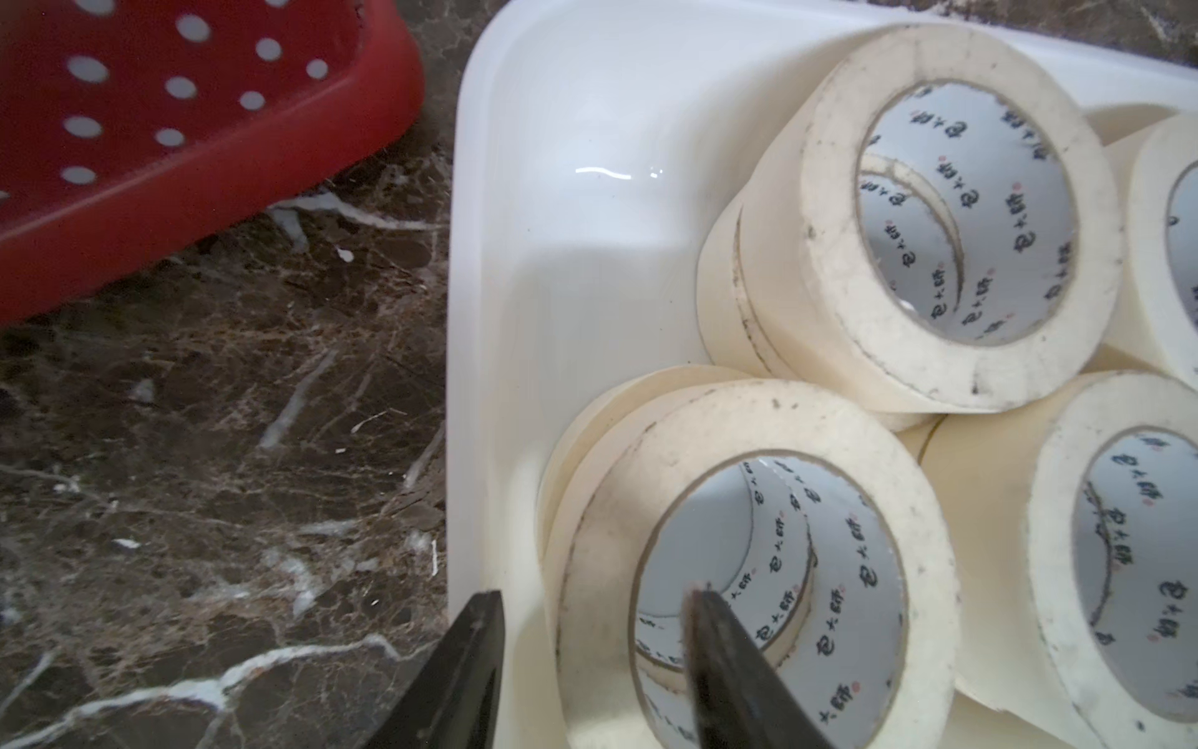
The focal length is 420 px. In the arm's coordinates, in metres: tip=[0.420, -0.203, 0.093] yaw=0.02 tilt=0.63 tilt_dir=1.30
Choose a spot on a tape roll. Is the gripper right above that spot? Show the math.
Tape roll: pixel (1067, 479)
Spot straight below the gripper: (591, 602)
Error right in the picture ≈ 0.144 m
Error up in the picture ≈ 0.024 m
Picture right, in the arm's axes = (cos(yaw), sin(yaw)) = (cos(0.02), sin(0.02)) = (1.000, 0.020)
Picture up, in the arm's axes = (-sin(yaw), cos(yaw)) = (-0.020, 1.000)
Move = error right × picture right + error up × picture up = 0.144 × (1.000, 0.020) + 0.024 × (-0.020, 1.000) = (0.144, 0.027) m
New position = tip + move = (0.420, -0.203) + (0.144, 0.027) = (0.564, -0.176) m
Length of the move = √(0.144² + 0.027²) = 0.147 m
Lined up (within 0.02 m)? 0.147 ≥ 0.02, so no
